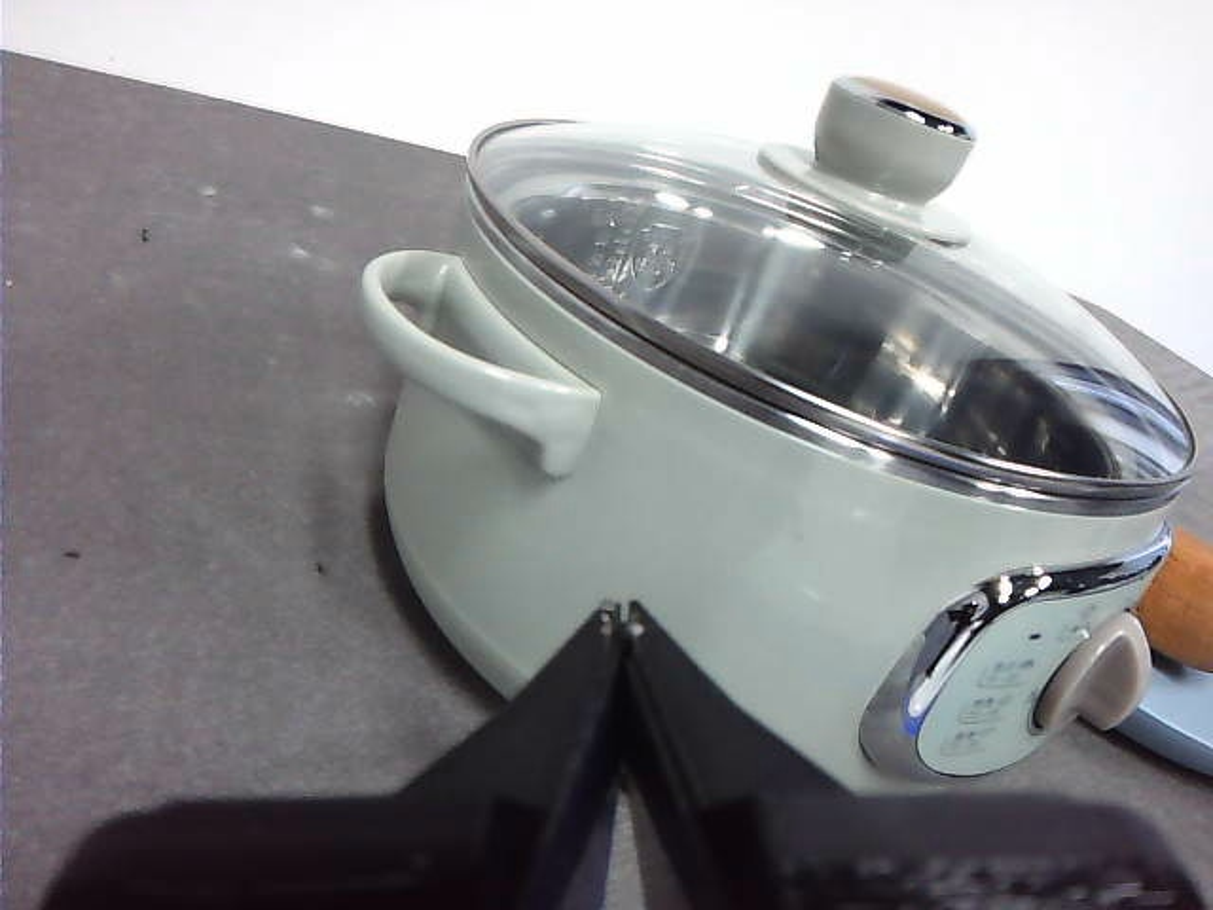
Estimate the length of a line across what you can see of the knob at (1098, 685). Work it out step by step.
Actual size ≈ 3.2 cm
Opposite edges: (1066, 724), (1143, 632)
Apparent size = √((1143 − 1066)² + (724 − 632)²) = 120 px
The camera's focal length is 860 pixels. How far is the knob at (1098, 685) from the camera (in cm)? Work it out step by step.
Distance = focal length × actual size / apparent size = 860 × 3.2 / 120 = 22.9 cm
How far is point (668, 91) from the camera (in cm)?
79.3
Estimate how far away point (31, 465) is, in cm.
28.5
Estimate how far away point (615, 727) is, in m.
0.11
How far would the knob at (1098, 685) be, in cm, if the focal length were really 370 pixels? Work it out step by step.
Distance = focal length × actual size / apparent size = 370 × 3.2 / 120 = 9.9 cm
